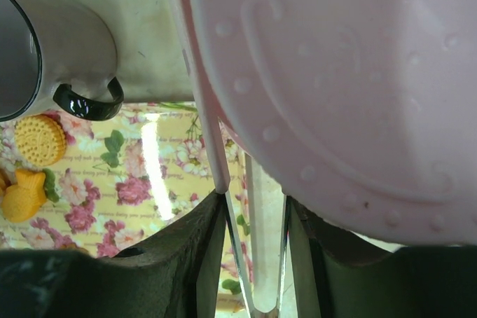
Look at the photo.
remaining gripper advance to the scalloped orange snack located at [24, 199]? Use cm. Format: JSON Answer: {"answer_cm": 7.5}
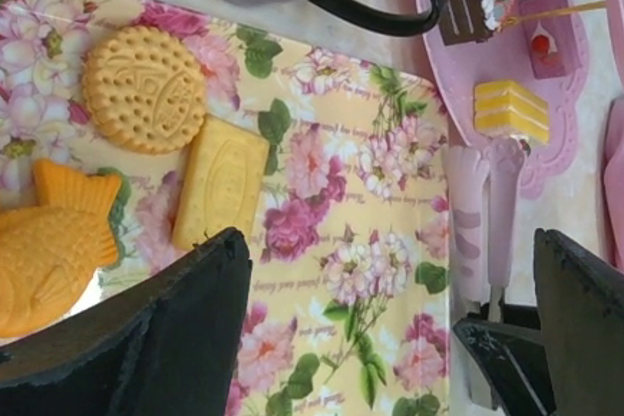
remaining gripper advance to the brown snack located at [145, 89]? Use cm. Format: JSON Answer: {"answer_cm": 8.7}
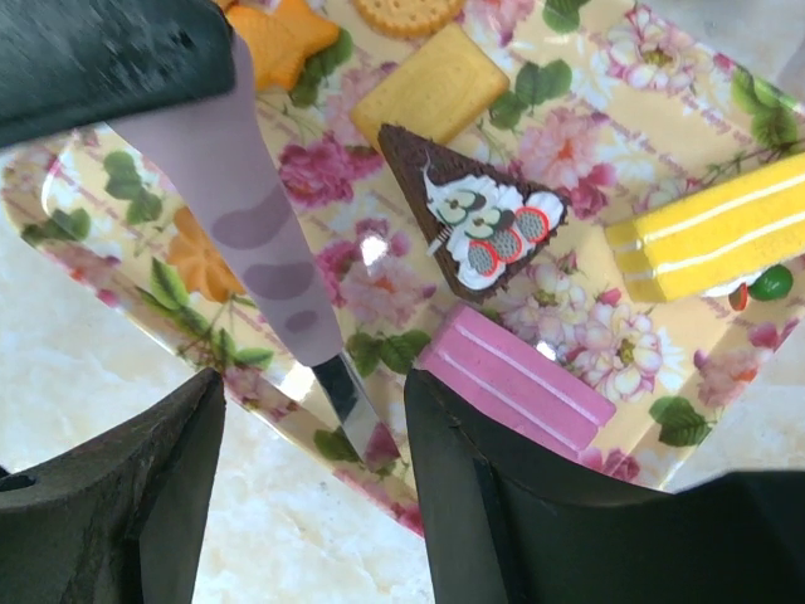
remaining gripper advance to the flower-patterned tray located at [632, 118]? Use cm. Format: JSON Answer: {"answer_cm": 11.3}
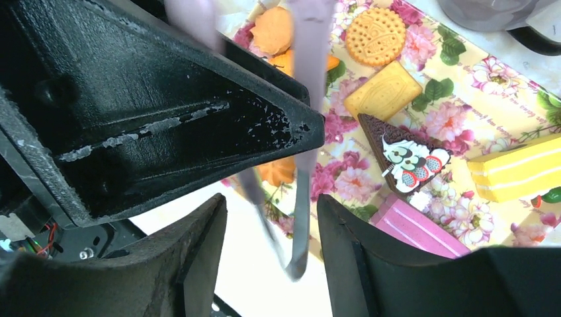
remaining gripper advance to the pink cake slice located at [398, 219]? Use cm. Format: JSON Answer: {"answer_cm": 2.5}
